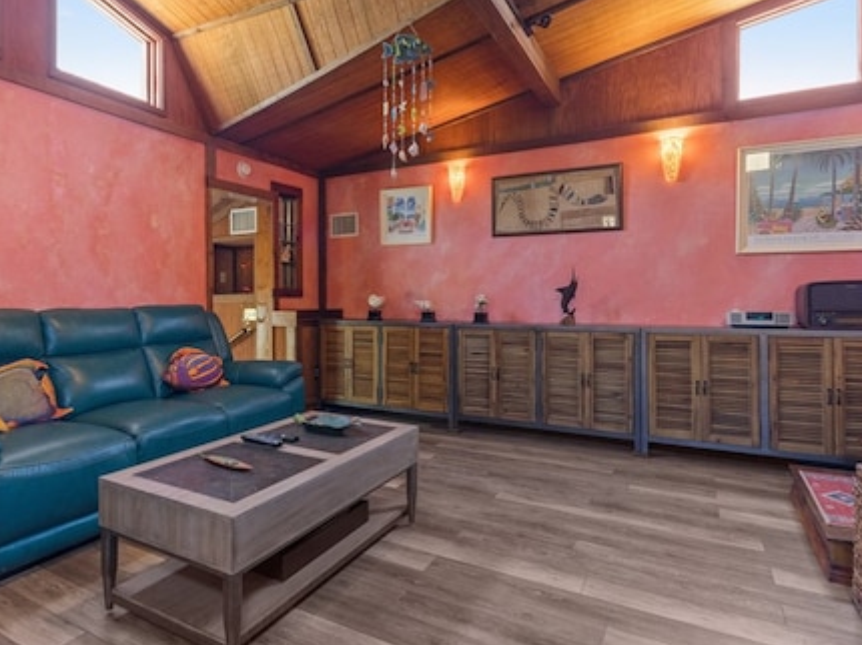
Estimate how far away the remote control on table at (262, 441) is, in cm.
215.7
